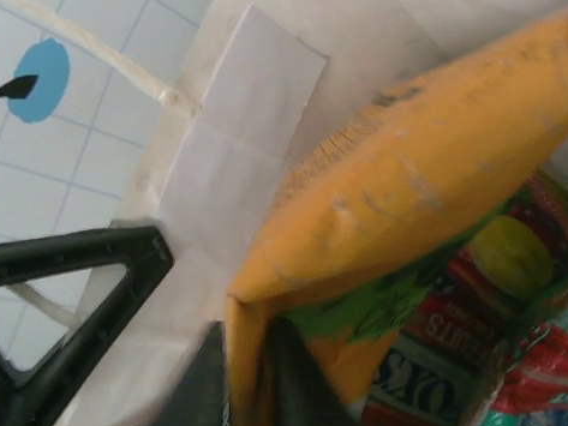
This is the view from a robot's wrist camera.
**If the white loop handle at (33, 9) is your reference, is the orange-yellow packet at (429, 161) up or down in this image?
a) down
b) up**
a) down

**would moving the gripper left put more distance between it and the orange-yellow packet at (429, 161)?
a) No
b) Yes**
b) Yes

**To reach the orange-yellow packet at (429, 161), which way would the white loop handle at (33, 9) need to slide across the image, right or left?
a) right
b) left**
a) right

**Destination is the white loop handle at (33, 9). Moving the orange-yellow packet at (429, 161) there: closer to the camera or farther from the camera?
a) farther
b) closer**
a) farther

